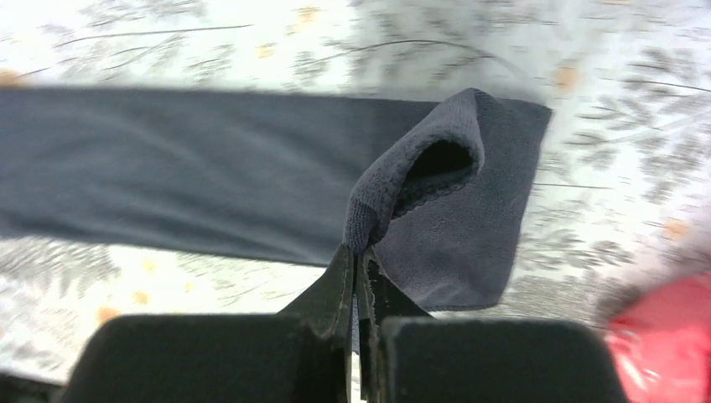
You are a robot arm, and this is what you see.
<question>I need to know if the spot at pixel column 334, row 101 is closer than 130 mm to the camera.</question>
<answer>No</answer>
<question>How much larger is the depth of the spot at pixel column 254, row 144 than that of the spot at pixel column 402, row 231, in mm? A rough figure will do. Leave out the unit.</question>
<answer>51</answer>
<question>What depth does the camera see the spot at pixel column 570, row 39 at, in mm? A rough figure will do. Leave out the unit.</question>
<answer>230</answer>
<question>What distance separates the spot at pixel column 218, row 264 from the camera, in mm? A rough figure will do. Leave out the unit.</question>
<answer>338</answer>
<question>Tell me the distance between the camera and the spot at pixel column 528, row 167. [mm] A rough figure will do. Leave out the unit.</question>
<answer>259</answer>
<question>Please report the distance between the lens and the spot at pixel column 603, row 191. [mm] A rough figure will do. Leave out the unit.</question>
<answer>262</answer>
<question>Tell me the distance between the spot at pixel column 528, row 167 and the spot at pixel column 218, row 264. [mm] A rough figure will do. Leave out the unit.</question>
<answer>277</answer>
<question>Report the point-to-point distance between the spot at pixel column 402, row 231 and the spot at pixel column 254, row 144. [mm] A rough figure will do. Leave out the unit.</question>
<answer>137</answer>
